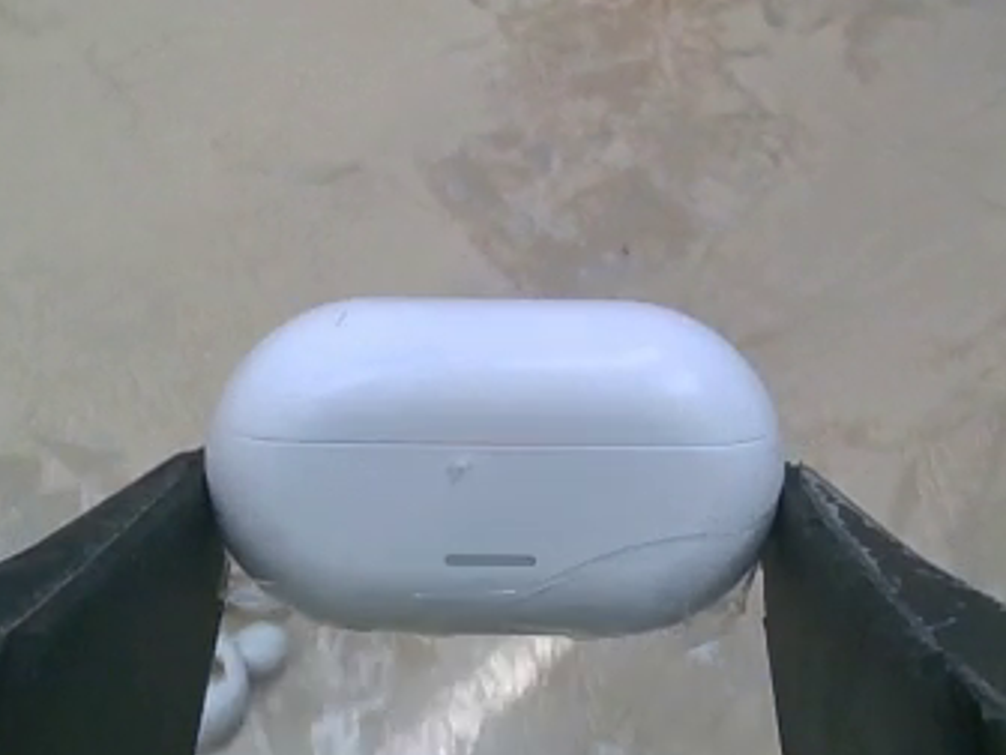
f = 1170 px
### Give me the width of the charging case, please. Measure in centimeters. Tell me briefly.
About 3.9 cm across.

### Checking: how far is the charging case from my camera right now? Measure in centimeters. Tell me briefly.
About 12.9 cm.

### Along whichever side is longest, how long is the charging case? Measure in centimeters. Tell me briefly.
6.6 cm or so.

